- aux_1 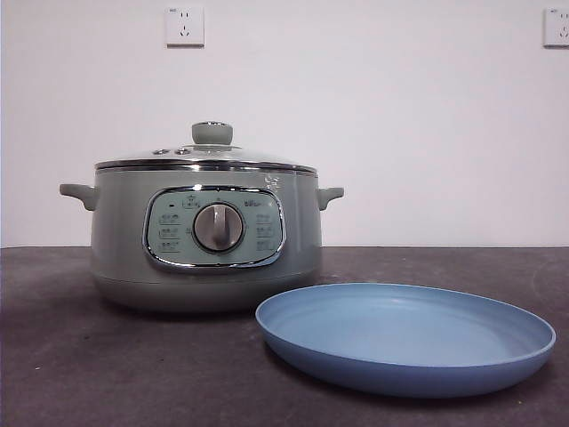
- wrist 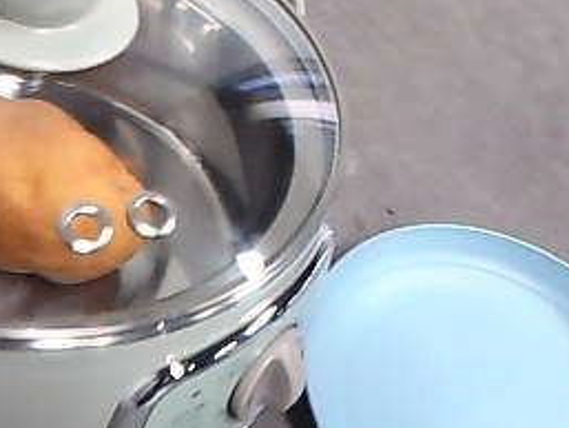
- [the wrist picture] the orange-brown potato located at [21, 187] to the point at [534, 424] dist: 269 millimeters
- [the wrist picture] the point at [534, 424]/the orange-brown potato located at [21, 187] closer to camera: The orange-brown potato located at [21, 187]
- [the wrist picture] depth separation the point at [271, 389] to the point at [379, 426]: 96 millimeters
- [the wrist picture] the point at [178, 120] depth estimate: 469 millimeters
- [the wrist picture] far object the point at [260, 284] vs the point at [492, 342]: The point at [492, 342]
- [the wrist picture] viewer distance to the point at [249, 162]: 436 millimeters
